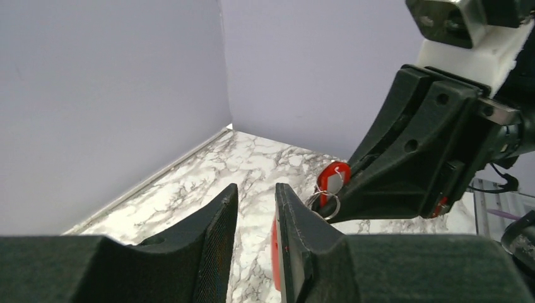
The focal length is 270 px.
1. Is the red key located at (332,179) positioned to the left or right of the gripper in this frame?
right
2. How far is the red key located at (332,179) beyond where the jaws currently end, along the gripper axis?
2.4 cm
